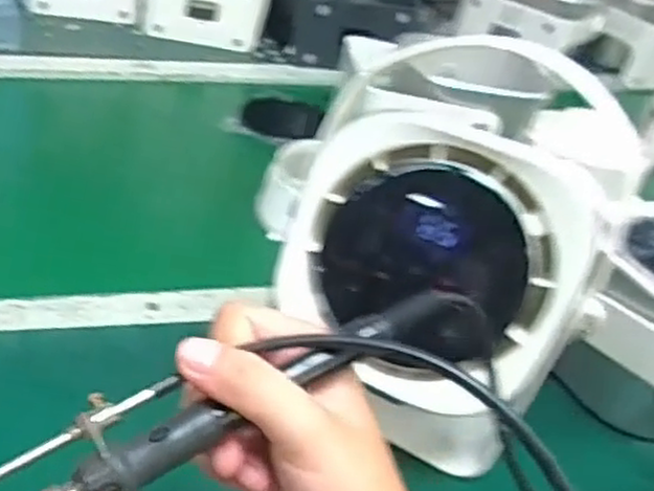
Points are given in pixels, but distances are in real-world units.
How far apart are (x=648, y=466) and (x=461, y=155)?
25.5cm

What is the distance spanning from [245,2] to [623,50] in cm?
58.8

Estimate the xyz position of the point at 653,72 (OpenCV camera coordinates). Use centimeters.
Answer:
(43.6, -23.2, 121.2)

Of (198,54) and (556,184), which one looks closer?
(556,184)

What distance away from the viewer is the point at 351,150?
0.416 meters

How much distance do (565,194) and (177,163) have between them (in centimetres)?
82.1

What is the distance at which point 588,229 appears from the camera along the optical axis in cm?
39.1

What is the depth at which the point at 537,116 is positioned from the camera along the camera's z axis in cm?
86.1

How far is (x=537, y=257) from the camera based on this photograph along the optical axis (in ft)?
1.308

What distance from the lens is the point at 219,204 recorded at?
115.7 centimetres

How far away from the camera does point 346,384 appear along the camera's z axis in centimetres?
27.5

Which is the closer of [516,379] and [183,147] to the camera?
[516,379]

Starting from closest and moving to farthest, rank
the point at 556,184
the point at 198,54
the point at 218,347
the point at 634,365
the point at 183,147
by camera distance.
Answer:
1. the point at 218,347
2. the point at 556,184
3. the point at 634,365
4. the point at 198,54
5. the point at 183,147

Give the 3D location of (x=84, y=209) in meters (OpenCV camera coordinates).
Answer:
(-0.380, -0.058, 1.145)

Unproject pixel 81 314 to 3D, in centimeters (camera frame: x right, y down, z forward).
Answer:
(-16.4, 4.5, 48.3)

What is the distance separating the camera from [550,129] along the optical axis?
0.859 meters

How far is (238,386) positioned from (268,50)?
0.834 m

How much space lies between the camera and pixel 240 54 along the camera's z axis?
101.9cm

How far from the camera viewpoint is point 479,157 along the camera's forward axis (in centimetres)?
40.2

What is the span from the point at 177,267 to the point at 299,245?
2.604ft

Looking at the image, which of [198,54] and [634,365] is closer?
[634,365]

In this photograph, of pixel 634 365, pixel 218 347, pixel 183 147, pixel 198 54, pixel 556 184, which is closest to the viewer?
pixel 218 347

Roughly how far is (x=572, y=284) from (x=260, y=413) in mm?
203
